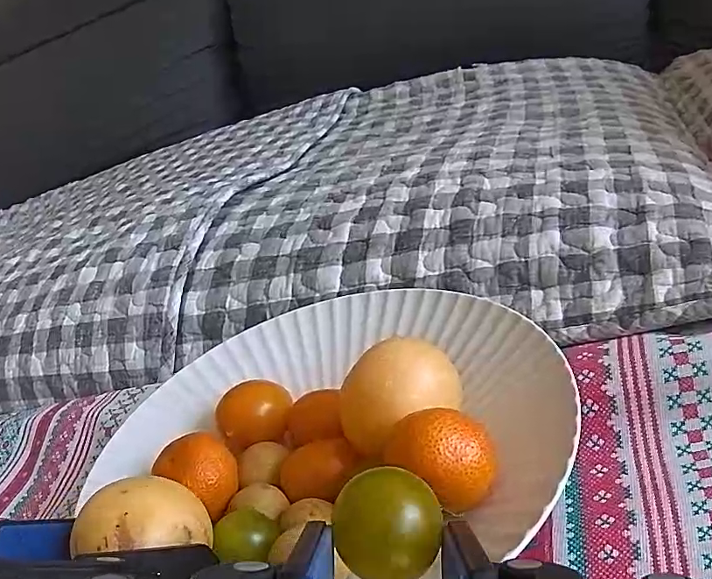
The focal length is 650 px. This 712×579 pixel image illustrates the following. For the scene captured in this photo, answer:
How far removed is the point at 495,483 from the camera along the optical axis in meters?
0.214

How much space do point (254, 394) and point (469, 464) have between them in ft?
0.387

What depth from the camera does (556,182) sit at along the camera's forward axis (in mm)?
352

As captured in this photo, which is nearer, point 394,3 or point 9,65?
point 394,3

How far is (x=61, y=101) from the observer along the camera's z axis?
95.2cm

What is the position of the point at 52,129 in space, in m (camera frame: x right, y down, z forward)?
(-0.490, -0.273, 0.960)

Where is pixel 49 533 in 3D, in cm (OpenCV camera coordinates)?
(-10.9, 8.1, 19.9)

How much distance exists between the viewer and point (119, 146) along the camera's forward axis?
926 mm

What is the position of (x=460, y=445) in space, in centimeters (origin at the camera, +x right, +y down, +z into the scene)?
(3.3, 4.9, 20.1)

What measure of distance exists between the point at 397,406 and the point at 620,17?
0.636 m

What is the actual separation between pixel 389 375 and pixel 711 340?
0.437 feet

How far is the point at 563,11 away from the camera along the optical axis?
2.232 feet

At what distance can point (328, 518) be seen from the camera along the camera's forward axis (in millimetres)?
221

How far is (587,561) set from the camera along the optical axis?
0.640 feet

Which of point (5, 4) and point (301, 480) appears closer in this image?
point (301, 480)

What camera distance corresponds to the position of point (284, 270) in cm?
38.2

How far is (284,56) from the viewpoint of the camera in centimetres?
83.4

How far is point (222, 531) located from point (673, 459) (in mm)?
172

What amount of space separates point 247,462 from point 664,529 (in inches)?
6.58

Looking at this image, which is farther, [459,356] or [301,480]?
[459,356]

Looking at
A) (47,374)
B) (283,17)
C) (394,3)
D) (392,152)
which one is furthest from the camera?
(283,17)

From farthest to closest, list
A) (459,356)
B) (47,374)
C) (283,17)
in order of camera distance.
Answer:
(283,17) > (47,374) > (459,356)

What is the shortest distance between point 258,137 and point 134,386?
0.403m
